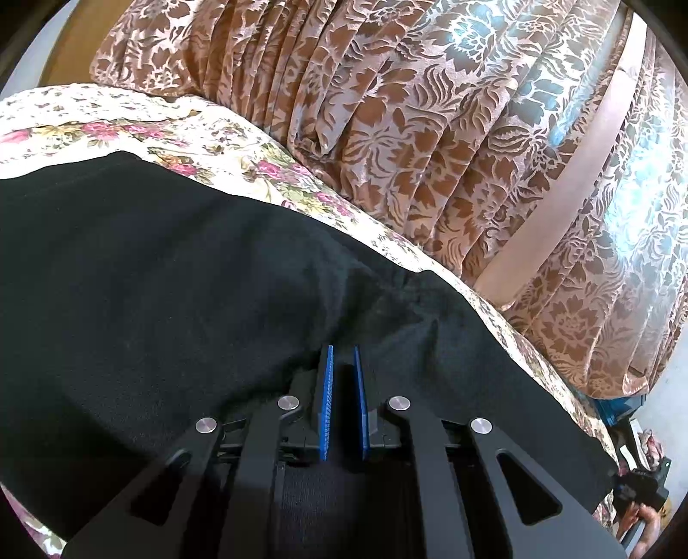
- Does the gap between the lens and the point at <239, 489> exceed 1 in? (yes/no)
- yes
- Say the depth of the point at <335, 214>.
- roughly 14.1 in
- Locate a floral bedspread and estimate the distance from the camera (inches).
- <214, 128>, 13.8 in
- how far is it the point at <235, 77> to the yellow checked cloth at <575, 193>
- I'd need a view that shows the yellow checked cloth, and this one doesn't.
